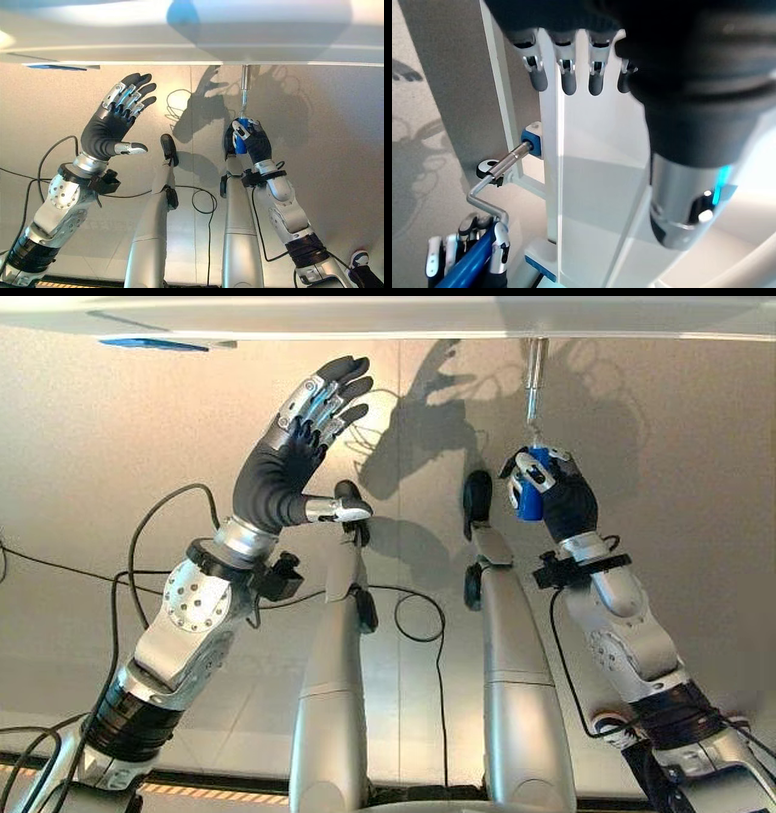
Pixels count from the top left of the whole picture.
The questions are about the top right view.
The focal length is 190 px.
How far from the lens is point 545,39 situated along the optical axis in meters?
0.194

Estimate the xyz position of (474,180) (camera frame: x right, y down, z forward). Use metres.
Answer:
(-0.399, 0.093, 0.662)

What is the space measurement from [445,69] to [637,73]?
59.8 cm

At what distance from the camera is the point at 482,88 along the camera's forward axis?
57.0cm

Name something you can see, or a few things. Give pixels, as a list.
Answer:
- metal crank [481, 184]

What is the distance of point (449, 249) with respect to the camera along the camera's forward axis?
0.709 feet

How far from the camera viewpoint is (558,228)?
0.321 metres

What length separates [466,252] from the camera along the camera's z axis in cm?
22.6

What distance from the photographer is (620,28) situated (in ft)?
0.236

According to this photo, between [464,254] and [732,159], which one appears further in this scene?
[464,254]

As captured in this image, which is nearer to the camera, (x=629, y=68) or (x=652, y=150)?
(x=652, y=150)

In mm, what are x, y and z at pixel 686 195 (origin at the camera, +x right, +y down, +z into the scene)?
(38, 16, 73)

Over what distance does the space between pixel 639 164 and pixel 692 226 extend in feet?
0.350

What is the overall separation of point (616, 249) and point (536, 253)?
28.4 centimetres

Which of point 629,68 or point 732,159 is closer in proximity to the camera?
point 732,159

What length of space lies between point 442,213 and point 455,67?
458mm

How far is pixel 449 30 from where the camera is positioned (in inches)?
18.15

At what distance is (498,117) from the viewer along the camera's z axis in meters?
0.649
